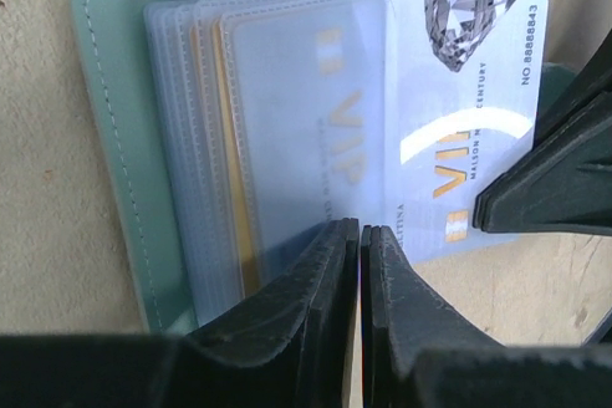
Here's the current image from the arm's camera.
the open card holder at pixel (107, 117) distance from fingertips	6.9 cm
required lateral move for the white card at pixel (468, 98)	right
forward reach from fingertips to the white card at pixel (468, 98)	3.8 cm
